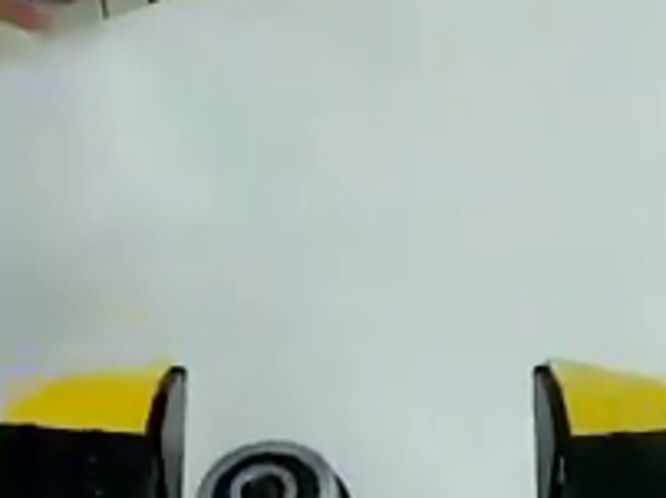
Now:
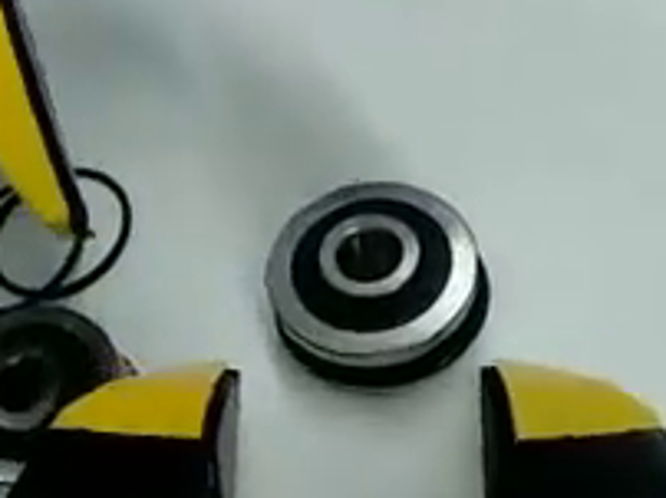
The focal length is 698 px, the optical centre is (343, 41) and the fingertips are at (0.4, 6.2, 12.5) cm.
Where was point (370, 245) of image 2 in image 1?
[264, 485]
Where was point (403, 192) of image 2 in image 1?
[288, 448]
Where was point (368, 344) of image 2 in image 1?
out of view
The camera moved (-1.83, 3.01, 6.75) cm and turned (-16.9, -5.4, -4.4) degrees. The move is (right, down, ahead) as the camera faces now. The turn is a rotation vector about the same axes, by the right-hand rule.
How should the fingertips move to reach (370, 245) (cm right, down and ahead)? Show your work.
Same point in image 1: (264, 485)
Lens distortion: too large to triangulate
Depth by eye ≈ 13.1 cm
Right of the camera ≈ 0.5 cm
Down from the camera ≈ 4.0 cm
From the fingertips = (right, down, depth) - fingertips = (0.5, 4.0, 13.1) - (0.4, 6.2, 12.5) = (0.1, -2.2, 0.6) cm
Is that point where the fingertips would close? no
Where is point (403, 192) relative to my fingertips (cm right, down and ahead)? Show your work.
Same point in image 1: (288, 448)
Lens distortion: too large to triangulate
Depth by eye ≈ 14.0 cm
Right of the camera = (x - centre x) * depth / focal length = (403 - 343) * 14.0 / 698 = 1.2 cm
Down from the camera = (y - centre y) * depth / focal length = (192 - 41) * 14.0 / 698 = 3.0 cm
From the fingertips = (right, down, depth) - fingertips = (1.2, 3.0, 14.0) - (0.4, 6.2, 12.5) = (0.8, -3.2, 1.5) cm
Is that point where the fingertips would close? no
